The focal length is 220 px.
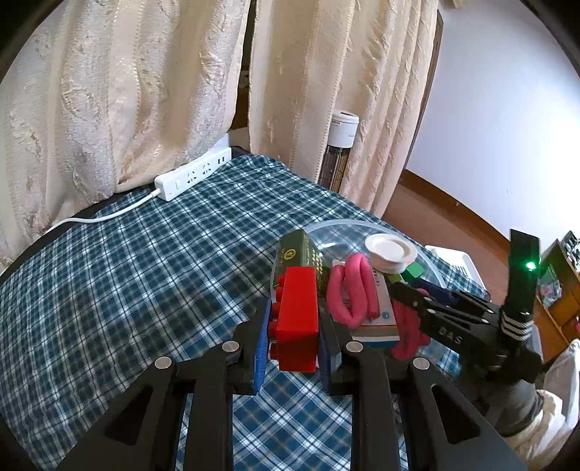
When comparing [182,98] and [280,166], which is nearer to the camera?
[182,98]

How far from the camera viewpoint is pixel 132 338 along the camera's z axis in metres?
0.181

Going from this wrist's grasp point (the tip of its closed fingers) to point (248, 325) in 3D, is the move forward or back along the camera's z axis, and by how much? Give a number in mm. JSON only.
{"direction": "back", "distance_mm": 34}

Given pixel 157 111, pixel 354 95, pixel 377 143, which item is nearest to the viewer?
pixel 157 111

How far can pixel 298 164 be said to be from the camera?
0.586 metres

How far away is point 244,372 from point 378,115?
3.695 feet

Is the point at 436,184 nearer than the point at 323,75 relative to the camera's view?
No

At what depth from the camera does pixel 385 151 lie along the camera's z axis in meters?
1.082

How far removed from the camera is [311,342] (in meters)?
0.097

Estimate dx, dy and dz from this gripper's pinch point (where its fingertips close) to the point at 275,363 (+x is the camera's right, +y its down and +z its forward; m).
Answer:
(-0.014, 0.078, 0.064)

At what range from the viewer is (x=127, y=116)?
256mm

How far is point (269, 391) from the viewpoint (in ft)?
0.569

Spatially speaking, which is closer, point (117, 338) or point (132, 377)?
point (132, 377)

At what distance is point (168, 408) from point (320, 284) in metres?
0.183

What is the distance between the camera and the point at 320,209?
1.240 feet

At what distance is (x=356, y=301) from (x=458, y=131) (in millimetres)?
2496

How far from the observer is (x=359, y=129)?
75.4 cm

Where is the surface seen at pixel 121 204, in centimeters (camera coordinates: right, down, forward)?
(-32.5, -7.9, 33.4)

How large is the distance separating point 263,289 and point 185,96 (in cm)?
34.0

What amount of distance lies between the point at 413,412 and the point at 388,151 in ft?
4.229

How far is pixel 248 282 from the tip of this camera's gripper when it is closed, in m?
0.136

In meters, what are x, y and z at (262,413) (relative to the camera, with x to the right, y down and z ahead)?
(-0.025, 0.149, 0.157)

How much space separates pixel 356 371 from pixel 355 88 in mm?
892

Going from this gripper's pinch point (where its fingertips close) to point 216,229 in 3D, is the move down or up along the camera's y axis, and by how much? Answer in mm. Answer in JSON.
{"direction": "up", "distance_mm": 58}

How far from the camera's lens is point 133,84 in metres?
0.231

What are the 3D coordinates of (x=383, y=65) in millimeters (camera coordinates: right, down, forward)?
(340, -663, 567)

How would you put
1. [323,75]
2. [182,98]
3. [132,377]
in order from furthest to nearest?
[323,75] → [182,98] → [132,377]
